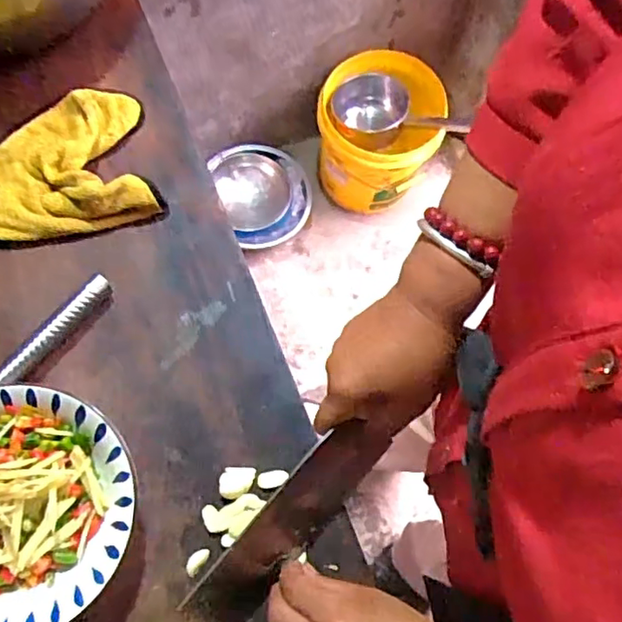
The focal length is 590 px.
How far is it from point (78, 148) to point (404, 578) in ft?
3.14

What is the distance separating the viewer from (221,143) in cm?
136.7

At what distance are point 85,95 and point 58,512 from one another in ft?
1.24

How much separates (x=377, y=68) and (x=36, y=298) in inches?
40.61

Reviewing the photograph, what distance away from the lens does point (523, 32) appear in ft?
1.09

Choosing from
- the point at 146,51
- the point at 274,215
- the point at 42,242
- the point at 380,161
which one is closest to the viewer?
the point at 42,242

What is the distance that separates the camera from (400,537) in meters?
1.16

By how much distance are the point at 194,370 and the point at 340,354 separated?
164 millimetres

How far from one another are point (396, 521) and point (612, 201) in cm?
111.1

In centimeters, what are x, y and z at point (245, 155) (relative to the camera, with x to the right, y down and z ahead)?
(-15.1, -35.5, 137.2)

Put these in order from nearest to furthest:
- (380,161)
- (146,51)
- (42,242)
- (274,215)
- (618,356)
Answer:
(618,356) → (42,242) → (146,51) → (380,161) → (274,215)

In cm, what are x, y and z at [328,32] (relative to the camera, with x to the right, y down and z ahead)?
(3.5, -55.7, 121.6)

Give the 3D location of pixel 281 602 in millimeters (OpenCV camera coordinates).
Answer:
(-21, 205, 404)

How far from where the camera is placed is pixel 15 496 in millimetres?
403

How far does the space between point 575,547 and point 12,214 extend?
1.674ft

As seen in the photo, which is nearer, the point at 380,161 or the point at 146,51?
the point at 146,51

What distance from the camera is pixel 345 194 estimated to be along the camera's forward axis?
1.42 meters

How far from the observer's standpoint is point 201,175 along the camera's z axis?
57.2 cm

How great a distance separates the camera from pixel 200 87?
1187mm

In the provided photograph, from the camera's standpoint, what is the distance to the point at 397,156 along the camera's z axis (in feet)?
3.98

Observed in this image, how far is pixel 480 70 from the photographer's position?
1.28 metres

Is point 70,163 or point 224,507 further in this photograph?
point 70,163

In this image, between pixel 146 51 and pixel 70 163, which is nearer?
pixel 70 163
